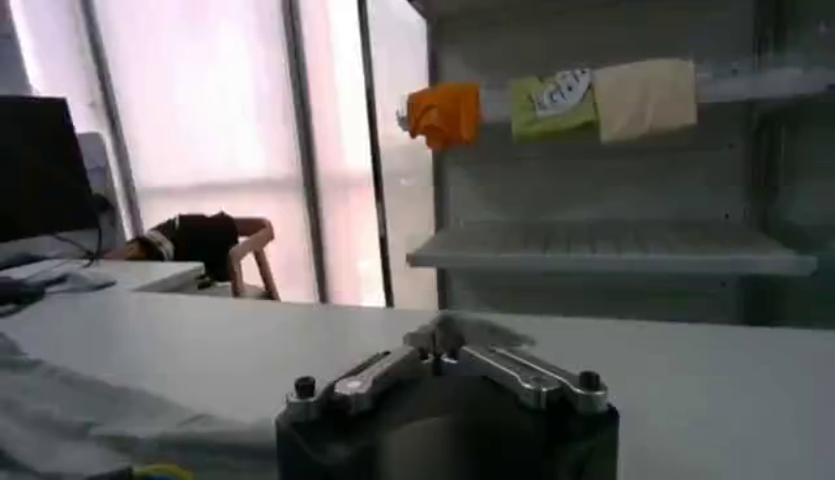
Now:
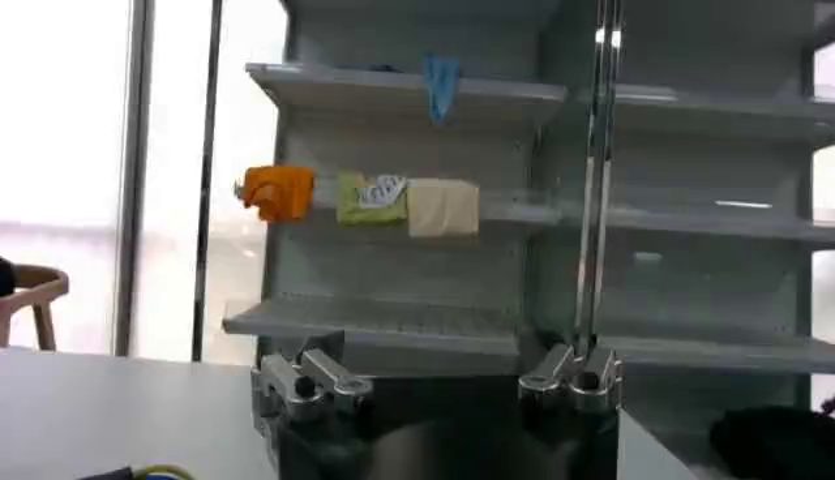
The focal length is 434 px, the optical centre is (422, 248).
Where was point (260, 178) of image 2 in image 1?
[422, 103]
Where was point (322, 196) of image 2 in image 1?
[492, 111]
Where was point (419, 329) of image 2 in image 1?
[619, 250]
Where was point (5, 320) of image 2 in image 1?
[237, 266]
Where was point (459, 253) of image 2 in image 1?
[657, 155]
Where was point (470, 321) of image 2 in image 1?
[680, 236]
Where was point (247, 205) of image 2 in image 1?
[413, 135]
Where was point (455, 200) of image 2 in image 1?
[661, 86]
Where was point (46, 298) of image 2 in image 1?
[260, 244]
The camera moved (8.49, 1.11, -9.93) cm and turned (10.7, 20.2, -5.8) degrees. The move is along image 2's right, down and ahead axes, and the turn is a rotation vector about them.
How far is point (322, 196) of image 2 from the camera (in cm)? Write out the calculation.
Same point in image 1: (492, 111)
Lens distortion: small
Without the rotation = (492, 111) rotated by (-10.7, -20.2, 5.8) degrees = (347, 196)
Parallax in x = 347 - 322 = 25 px
Pixels from centre = 347 - 422 = -75 px
Depth = (focal length · move right - pixels from centre · move ahead) / parallax = (434 · 8.49 - (-75) · (-9.93)) / 25 = (3684.66 - 744.75) / 25 = 2939.91 / 25 = 117.6 cm
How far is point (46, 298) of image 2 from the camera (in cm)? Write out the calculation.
Same point in image 1: (260, 244)
Lens distortion: small
Without the rotation = (260, 244) rotated by (-10.7, -20.2, 5.8) degrees = (42, 306)
Parallax in y = 306 - 298 = 8 px, too small to triangulate
Depth by eye ≈ 144.2 cm
